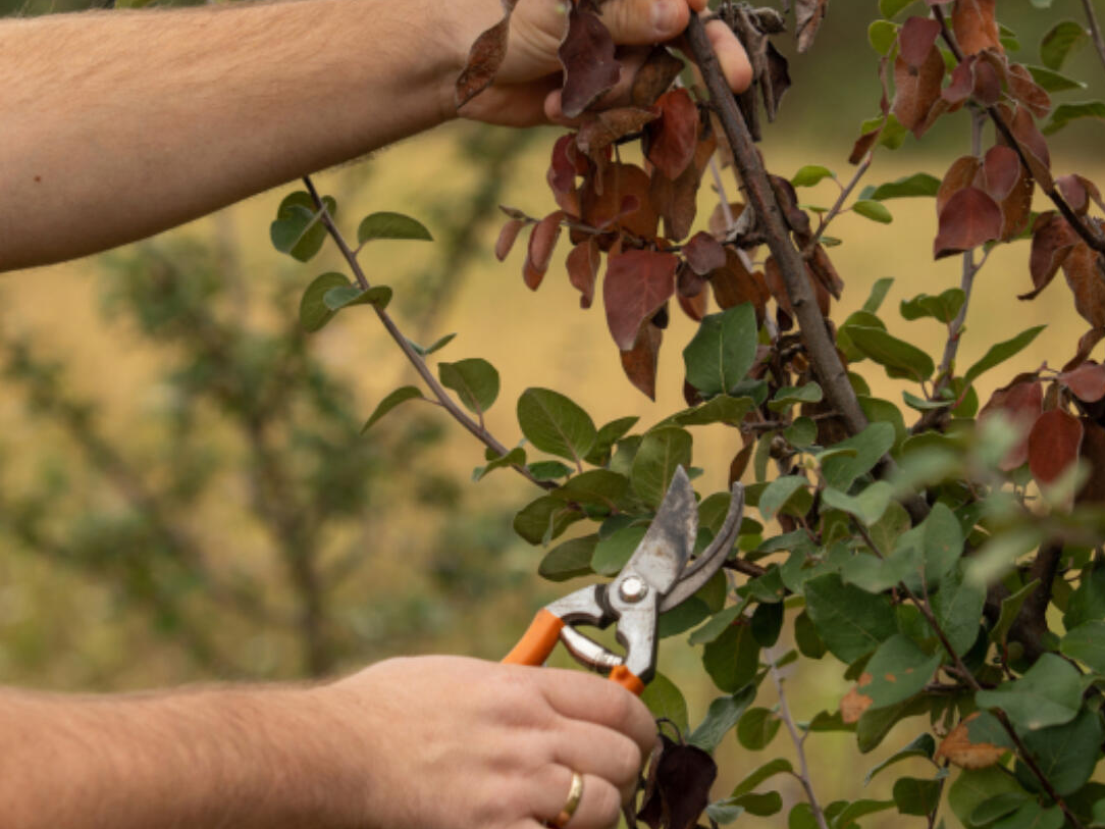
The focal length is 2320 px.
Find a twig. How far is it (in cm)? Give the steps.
Position in the image: (410, 346)
Edges: (305, 176), (541, 487)
Size in the image = √((541 - 305)² + (487 - 176)²) = 390 px
Actual size ≈ 16.6 cm
Distance from the camera = focal length · actual size / size in the image = 2320 · 16.6 / 390 = 98.7 cm
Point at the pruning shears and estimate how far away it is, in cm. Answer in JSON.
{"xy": [631, 604], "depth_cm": 89.4}
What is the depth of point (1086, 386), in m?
0.847
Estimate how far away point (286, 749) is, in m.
0.837
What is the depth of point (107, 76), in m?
1.096
